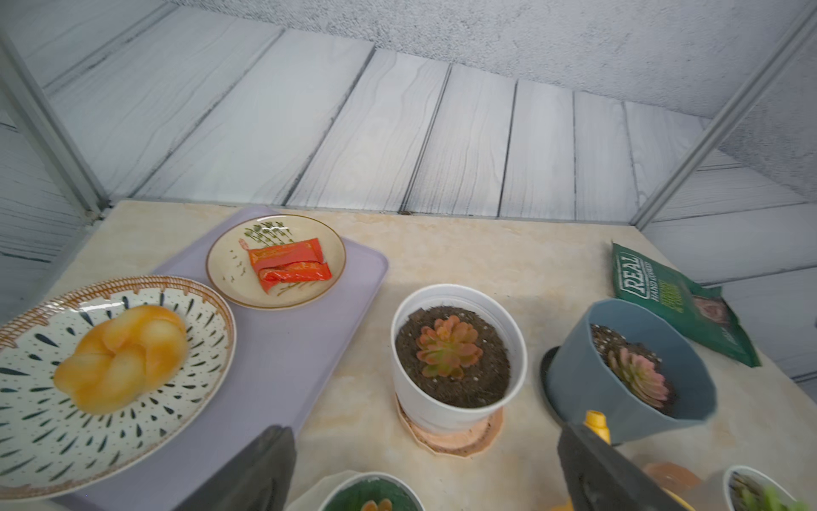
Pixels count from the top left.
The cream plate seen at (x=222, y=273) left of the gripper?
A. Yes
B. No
A
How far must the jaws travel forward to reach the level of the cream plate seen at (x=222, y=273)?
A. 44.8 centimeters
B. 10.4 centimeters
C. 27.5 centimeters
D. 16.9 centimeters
C
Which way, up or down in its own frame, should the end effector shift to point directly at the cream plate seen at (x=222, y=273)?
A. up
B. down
B
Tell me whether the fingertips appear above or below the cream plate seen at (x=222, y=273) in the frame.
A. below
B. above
A
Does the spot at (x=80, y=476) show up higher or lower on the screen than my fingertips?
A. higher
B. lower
B
